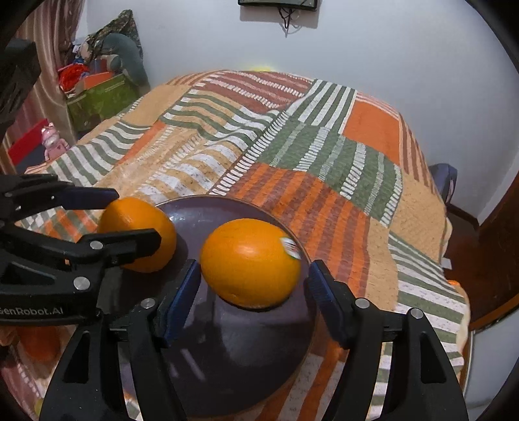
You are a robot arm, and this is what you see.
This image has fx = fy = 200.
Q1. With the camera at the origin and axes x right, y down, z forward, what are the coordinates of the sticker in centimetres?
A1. (2.2, 1.9, 11.5)

